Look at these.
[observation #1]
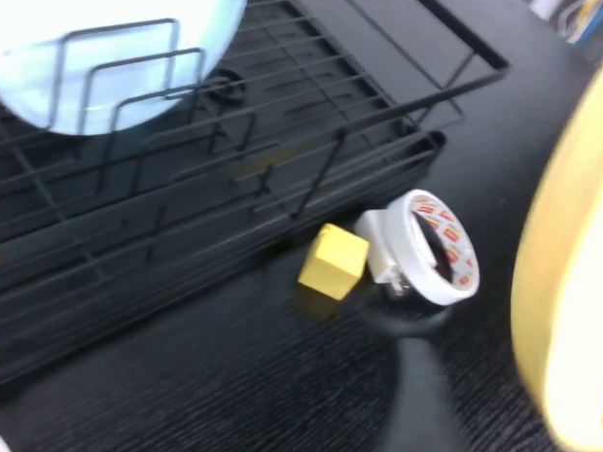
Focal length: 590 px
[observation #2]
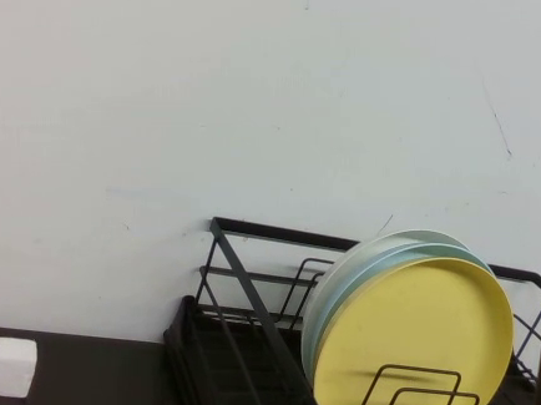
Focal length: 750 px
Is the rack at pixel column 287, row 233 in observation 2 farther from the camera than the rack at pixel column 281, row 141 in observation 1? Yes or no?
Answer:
Yes
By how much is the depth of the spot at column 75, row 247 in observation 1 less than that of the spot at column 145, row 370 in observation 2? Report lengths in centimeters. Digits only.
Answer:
30.0
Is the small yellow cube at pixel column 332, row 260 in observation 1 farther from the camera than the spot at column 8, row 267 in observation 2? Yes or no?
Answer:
No
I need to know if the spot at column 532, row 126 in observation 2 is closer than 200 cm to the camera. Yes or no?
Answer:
Yes
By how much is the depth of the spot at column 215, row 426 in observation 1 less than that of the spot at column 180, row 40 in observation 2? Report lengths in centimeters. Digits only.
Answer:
28.4
